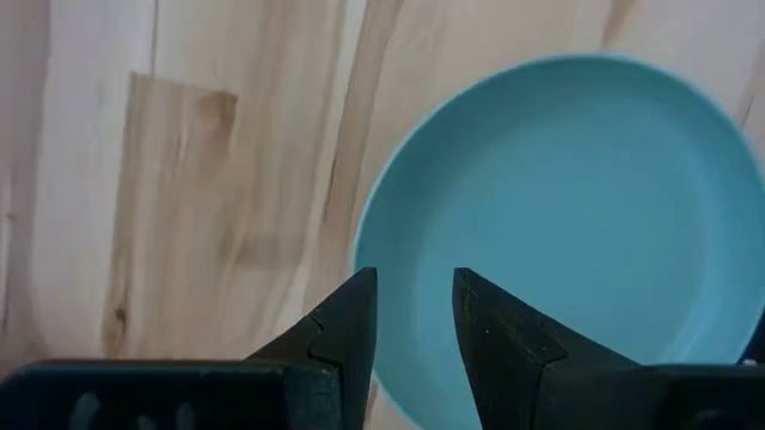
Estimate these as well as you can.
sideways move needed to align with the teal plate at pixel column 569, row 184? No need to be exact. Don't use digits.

right: seventy-five millimetres

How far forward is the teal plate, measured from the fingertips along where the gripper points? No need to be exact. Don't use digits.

seventy-six millimetres

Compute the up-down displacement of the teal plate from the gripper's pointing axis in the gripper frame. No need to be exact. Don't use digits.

up: nine millimetres

